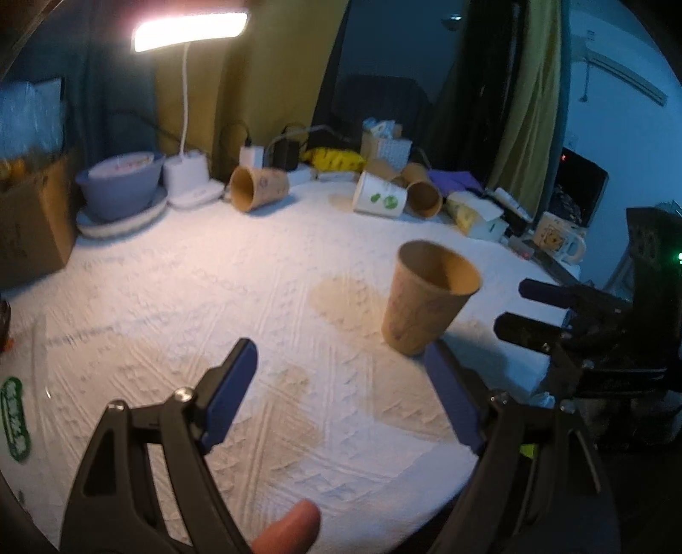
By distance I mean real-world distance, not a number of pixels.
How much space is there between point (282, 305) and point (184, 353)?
0.338 ft

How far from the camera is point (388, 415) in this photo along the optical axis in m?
0.170

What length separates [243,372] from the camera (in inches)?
3.81

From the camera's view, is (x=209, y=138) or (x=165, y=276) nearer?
(x=165, y=276)

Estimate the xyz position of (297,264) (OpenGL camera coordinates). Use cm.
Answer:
(-4.9, 1.4, -30.2)

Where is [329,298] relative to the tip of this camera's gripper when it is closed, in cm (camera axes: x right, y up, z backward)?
(-1.0, 1.2, -13.4)

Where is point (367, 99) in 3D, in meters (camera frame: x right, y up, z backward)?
(0.082, 0.518, -0.637)

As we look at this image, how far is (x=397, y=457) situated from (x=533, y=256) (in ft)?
1.568

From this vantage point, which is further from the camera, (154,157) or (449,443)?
(154,157)

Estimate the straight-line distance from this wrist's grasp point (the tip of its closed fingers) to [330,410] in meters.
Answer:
0.072

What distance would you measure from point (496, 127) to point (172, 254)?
1274 millimetres

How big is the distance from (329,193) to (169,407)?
0.494 metres

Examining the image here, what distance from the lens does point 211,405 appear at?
6.9 centimetres

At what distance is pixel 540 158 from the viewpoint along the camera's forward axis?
84.7cm

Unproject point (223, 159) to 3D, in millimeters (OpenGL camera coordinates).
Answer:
(-230, 230, -443)

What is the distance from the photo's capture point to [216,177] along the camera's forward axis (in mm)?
449

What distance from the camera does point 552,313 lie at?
307mm

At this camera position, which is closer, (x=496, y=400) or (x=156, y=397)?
(x=496, y=400)

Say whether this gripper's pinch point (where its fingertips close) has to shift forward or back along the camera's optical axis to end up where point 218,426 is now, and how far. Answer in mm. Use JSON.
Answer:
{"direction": "back", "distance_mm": 61}

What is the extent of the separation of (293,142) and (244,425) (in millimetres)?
497

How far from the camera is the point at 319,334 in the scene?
225 millimetres

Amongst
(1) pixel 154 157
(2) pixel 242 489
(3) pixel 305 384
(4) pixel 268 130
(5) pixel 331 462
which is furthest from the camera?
(4) pixel 268 130

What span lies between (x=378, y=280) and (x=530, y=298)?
0.171 m

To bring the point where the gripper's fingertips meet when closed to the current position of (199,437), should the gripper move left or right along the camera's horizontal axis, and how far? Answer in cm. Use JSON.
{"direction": "left", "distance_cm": 4.1}

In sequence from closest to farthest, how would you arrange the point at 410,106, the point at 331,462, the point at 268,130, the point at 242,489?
the point at 242,489 < the point at 331,462 < the point at 268,130 < the point at 410,106

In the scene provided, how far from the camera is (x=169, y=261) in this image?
260mm

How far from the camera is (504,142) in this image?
2.887 ft
